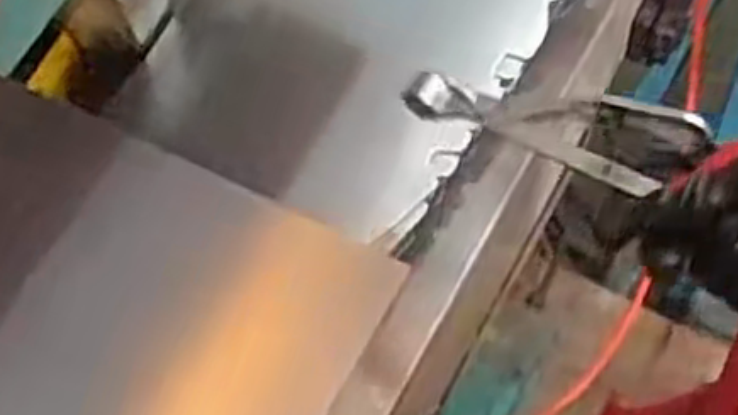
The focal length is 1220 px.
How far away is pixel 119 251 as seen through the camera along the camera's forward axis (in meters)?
0.550

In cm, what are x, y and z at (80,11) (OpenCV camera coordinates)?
(-17.9, -12.2, 77.6)

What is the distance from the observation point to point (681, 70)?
110.0cm

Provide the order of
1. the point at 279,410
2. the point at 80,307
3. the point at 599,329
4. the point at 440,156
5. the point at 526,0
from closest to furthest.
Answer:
the point at 80,307 < the point at 279,410 < the point at 440,156 < the point at 526,0 < the point at 599,329

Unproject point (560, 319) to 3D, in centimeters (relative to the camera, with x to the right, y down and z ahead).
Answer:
(22.2, 13.0, 140.4)

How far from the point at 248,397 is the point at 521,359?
798 mm

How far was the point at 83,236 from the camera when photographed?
0.539 metres

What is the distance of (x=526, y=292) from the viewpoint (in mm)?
1402

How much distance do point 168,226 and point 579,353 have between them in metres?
0.924

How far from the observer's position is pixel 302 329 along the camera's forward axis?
604 mm

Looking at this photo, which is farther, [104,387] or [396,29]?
[396,29]

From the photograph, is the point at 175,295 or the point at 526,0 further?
the point at 526,0

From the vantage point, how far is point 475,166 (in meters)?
0.829

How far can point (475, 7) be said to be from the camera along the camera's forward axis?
36.73 inches

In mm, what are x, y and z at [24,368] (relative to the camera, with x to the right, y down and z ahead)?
(-155, 73, 562)

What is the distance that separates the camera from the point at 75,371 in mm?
574

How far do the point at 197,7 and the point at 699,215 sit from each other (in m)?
0.380

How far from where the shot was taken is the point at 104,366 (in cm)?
58.0

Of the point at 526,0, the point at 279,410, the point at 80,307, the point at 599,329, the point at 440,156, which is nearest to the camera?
the point at 80,307

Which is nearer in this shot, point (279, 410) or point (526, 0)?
point (279, 410)

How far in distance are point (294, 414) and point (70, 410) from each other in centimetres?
11.0

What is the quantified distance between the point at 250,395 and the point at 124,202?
132mm
